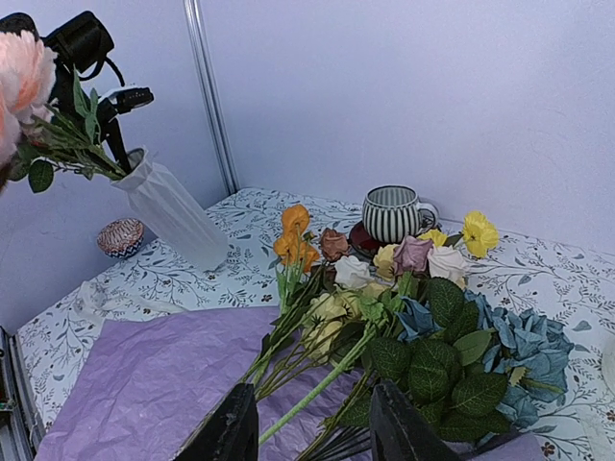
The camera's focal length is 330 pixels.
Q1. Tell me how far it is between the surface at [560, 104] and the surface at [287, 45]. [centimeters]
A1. 52.6 centimeters.

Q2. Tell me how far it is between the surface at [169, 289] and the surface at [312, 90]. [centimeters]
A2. 47.6 centimeters.

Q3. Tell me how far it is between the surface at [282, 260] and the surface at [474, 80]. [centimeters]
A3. 43.8 centimeters.

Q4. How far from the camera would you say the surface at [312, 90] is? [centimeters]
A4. 63.4 centimeters.

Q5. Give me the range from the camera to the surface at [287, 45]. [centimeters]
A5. 61.1 centimeters.

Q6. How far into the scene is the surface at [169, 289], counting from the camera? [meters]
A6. 0.531 meters.

